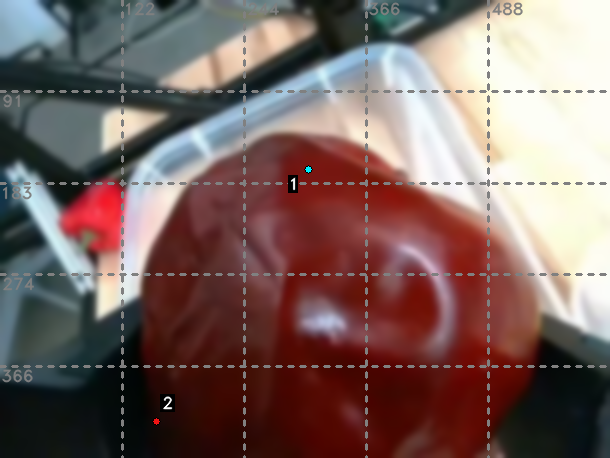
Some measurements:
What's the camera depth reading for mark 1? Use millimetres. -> 75 millimetres
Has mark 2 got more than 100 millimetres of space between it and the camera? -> no
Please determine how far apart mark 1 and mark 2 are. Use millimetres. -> 53 millimetres
